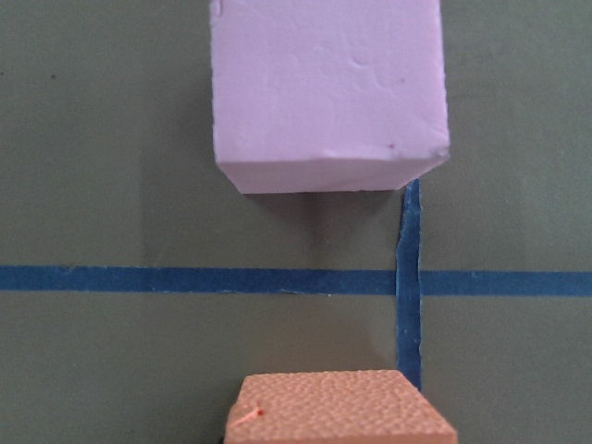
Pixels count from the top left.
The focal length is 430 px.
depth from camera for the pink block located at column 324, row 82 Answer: Around 4.5in.
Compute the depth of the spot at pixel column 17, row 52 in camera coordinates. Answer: Around 6.9in.
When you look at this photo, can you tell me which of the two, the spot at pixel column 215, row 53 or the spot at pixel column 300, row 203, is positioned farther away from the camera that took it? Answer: The spot at pixel column 300, row 203.
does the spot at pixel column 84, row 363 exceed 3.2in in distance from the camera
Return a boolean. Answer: True
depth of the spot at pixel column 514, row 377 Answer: Around 6.7in.
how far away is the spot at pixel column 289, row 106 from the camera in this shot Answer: Around 4.5in.
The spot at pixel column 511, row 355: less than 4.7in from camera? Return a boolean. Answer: False
